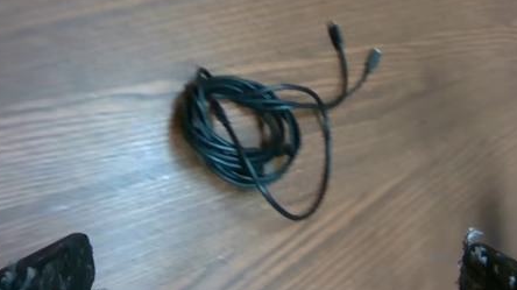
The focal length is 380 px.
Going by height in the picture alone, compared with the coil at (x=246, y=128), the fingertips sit lower.
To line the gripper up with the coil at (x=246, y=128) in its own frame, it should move 3 centimeters to the left and 9 centimeters down.
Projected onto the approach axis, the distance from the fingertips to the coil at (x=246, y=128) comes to 25 centimeters.
